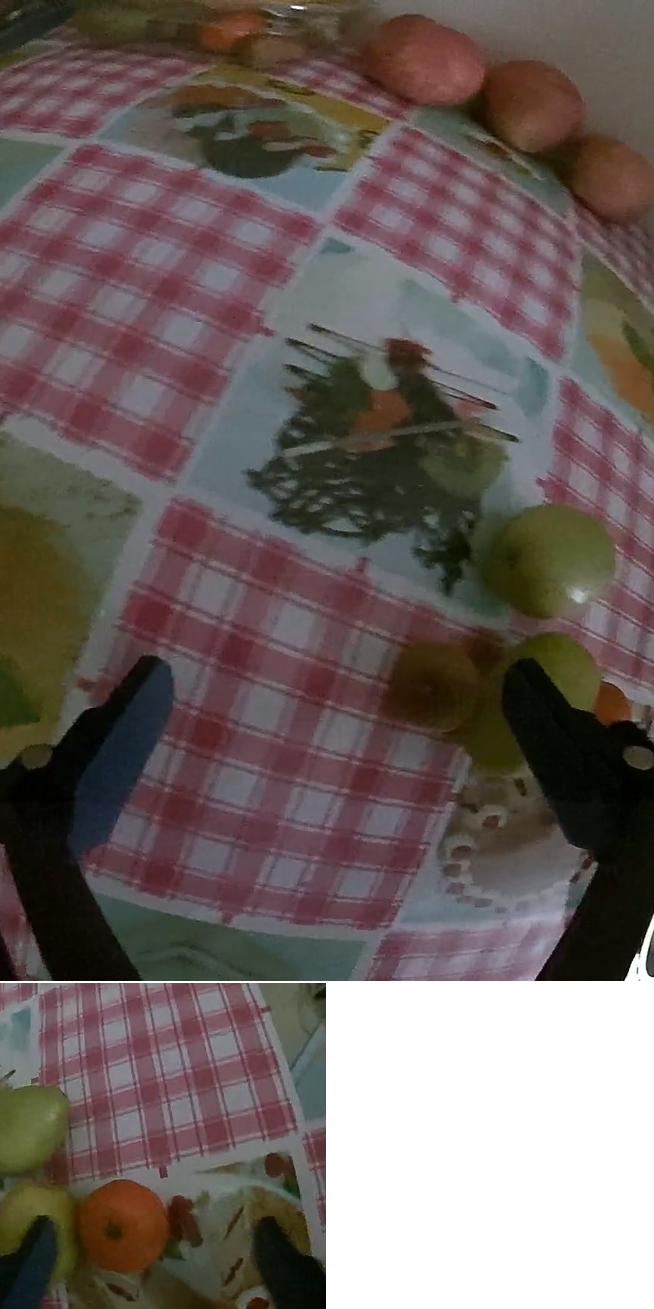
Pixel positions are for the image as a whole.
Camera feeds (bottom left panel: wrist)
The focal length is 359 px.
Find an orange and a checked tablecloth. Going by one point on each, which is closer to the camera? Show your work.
Orange: at (123, 1224), depth ~ 12.7 cm
Checked tablecloth: at (155, 1056), depth ~ 17.4 cm
Compare the depths: 12.7 < 17.4
Closer: orange
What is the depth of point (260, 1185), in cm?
14.4
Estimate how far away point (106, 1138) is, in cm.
17.2
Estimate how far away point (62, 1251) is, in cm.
13.1
